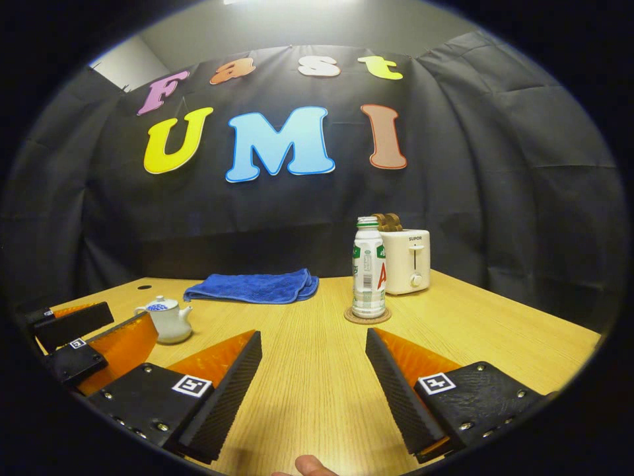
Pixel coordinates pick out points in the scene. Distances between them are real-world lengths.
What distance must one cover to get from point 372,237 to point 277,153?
0.46 m

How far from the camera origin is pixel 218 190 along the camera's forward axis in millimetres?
612

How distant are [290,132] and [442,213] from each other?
24.41 inches

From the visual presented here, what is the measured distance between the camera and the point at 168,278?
643 mm

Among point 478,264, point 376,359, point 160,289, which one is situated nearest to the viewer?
point 376,359

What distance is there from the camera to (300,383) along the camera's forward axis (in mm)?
179

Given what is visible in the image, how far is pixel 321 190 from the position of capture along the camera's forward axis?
64.0cm

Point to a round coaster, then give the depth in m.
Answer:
(368, 321), 0.336 m

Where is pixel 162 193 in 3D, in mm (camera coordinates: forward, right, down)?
(604, -563, -189)

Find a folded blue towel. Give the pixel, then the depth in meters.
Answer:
(255, 288), 0.498 meters

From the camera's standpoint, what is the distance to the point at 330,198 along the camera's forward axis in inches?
25.44

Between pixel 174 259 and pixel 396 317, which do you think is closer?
pixel 396 317

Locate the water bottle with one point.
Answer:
(368,268)

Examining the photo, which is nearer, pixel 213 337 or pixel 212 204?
pixel 213 337

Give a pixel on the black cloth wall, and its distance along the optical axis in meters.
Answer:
(483,165), 0.572 meters

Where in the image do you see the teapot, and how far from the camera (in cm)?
(167, 319), 23.4 cm

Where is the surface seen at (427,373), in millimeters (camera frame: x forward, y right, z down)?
(75, 57, 78)

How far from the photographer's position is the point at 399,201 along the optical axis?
2.223ft

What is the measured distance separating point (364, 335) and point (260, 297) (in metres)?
0.27

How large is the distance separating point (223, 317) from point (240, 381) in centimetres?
32.9

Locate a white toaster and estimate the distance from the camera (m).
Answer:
[407, 261], 0.446 m

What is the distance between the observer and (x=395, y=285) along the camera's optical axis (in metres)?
0.46

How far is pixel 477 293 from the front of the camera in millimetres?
386
